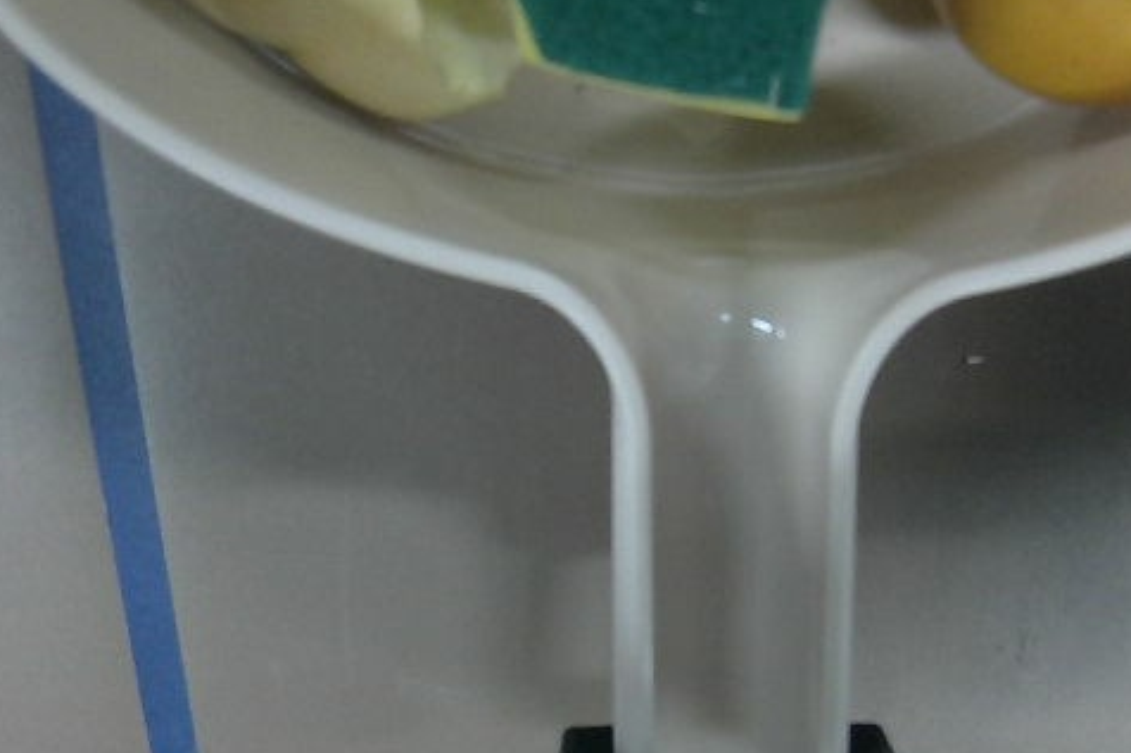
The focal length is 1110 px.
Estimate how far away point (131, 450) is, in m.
0.209
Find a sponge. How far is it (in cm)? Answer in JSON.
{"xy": [711, 24], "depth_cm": 12.7}
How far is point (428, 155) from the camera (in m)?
0.174
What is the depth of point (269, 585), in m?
0.219
